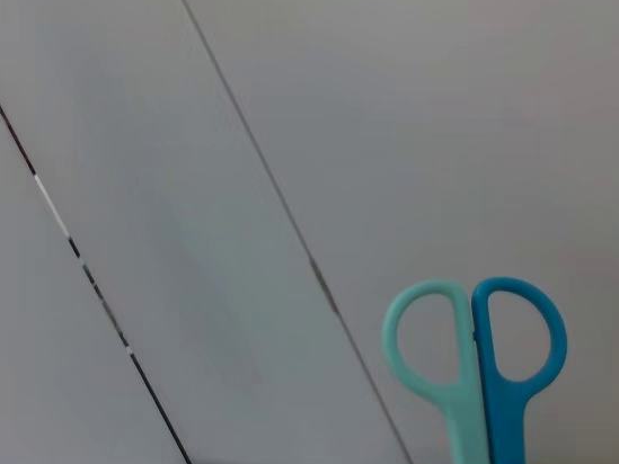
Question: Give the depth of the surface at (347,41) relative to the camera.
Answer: roughly 0.412 m

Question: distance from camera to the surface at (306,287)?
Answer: roughly 0.535 m

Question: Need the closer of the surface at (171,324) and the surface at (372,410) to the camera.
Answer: the surface at (372,410)

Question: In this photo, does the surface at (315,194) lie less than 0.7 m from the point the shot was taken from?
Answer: yes

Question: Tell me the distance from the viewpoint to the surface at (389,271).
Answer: roughly 0.464 m

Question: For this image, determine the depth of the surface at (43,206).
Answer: roughly 0.780 m

